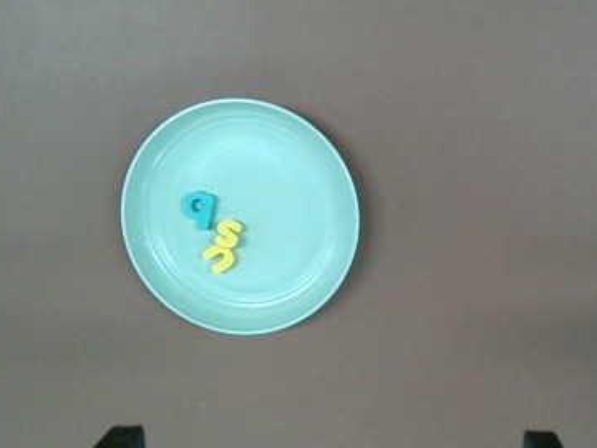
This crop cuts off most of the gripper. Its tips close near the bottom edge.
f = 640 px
<question>Vertical offset of the blue plate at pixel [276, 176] w.r.t. gripper axis, end-effector frame. Give it in centimetres.</question>
<answer>In the gripper's frame, the blue plate sits relative to its pointing line, up or down, at 4.5 centimetres up.</answer>
<question>How far ahead of the fingertips, in the direction they point, is the blue plate, in centimetres?</question>
<answer>The axial distance from the jaws to the blue plate is 38.8 centimetres.</answer>
<question>Looking at the image, does the blue plate sit to the right of the end effector? Yes or no?</question>
<answer>no</answer>
